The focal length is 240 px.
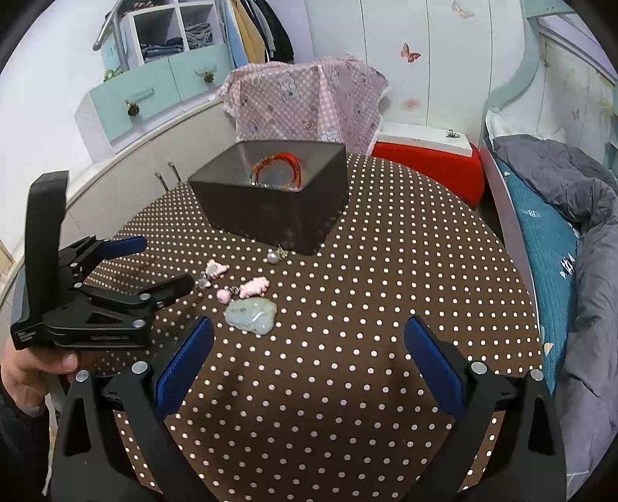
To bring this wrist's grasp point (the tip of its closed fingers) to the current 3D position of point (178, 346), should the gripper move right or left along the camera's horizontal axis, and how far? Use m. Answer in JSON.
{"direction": "left", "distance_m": 0.052}

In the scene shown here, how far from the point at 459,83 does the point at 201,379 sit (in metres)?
1.670

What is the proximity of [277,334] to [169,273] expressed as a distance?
14.5cm

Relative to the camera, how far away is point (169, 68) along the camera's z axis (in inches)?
25.15

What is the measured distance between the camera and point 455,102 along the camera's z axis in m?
1.037

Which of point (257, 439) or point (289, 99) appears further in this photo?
point (289, 99)

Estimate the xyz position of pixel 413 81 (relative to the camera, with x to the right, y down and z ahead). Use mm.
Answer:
(642, -1040, 1080)

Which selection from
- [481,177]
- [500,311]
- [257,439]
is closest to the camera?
[257,439]

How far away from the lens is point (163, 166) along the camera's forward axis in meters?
0.721

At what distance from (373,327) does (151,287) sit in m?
0.159

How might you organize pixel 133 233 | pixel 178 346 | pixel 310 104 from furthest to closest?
pixel 310 104, pixel 133 233, pixel 178 346

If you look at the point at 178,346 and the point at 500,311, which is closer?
the point at 178,346

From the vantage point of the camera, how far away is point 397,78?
1.109m

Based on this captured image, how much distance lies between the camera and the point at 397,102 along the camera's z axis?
123.0 cm

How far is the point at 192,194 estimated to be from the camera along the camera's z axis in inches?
13.29

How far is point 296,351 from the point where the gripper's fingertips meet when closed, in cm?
4.1

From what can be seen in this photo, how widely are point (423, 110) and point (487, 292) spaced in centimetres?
150.3

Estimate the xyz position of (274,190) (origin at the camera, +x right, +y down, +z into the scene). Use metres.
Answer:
(-0.025, -0.046, 0.172)

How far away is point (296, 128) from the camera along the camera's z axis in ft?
2.959

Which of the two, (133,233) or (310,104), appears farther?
(310,104)

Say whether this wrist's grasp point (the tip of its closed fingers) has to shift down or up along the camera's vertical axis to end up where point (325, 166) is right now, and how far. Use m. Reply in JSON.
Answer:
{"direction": "up", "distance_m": 0.107}

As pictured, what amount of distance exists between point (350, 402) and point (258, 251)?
15.8cm

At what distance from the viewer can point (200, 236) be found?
10.20 inches

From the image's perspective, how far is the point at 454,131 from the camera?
1.153m

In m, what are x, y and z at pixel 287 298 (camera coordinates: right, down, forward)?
(-0.016, 0.037, 0.187)

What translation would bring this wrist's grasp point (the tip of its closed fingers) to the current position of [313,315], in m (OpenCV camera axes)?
(0.003, 0.011, 0.043)

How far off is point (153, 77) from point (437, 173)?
1.456 metres
